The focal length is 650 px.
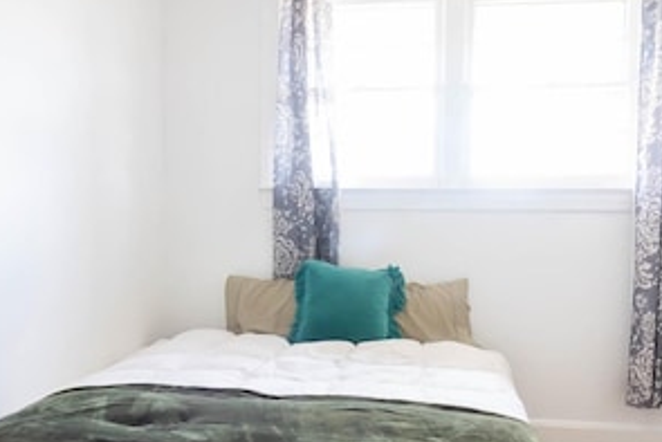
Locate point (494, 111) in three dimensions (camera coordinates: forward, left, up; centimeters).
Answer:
(344, -84, 55)

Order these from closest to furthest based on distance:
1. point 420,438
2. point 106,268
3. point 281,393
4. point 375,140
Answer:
point 420,438 → point 281,393 → point 106,268 → point 375,140

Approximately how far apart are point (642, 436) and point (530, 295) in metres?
0.90

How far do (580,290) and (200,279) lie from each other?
6.59 ft

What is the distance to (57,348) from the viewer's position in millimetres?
2531

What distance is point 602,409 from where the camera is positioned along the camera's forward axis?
3.24 meters

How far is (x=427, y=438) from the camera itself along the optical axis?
5.20 ft

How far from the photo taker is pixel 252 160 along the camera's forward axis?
362 cm

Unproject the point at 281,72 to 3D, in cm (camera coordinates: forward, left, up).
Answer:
(347, 26, 75)

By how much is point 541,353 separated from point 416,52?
1.69 metres

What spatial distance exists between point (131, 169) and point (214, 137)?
0.55m

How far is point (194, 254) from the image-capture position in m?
3.63

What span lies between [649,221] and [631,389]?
816 mm

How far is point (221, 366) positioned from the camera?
7.86 feet

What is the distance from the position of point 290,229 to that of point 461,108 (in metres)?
1.08

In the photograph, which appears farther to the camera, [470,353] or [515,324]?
[515,324]

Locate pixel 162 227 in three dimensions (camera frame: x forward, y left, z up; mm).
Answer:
(3641, 936, -50)

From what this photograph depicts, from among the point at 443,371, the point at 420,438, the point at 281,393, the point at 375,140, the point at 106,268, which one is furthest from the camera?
the point at 375,140

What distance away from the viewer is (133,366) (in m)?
2.33

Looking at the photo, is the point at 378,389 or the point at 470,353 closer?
the point at 378,389

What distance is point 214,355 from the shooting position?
261 cm

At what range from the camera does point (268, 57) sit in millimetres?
3619
